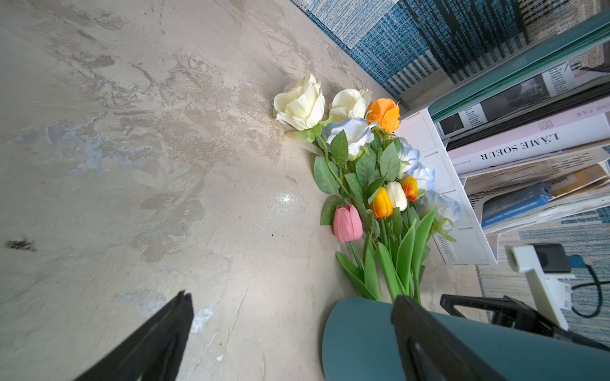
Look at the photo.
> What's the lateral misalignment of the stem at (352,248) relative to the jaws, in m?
0.080 m right.
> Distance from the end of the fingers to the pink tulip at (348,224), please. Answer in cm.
Roughly 18.6 cm.
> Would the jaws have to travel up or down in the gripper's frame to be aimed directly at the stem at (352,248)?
Down.
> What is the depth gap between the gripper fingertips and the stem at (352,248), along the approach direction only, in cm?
Roughly 16.4 cm.
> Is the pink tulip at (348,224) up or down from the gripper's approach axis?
Down.
